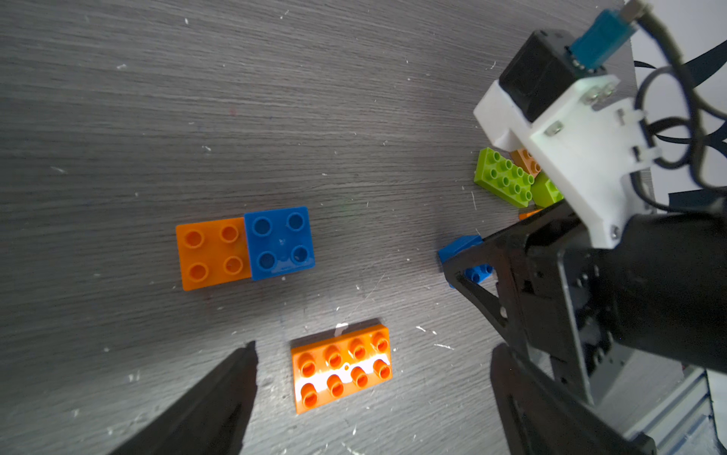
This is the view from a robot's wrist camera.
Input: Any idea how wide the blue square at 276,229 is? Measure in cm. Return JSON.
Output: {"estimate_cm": 3.1}
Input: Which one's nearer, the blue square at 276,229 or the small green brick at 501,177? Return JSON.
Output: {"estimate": "blue square"}
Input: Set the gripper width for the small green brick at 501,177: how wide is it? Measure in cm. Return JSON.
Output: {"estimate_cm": 3.2}
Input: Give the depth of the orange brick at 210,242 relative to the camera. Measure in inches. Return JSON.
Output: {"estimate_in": 5.3}
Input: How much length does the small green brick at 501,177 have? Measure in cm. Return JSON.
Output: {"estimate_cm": 6.1}
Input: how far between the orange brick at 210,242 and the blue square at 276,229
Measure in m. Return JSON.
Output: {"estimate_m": 0.038}
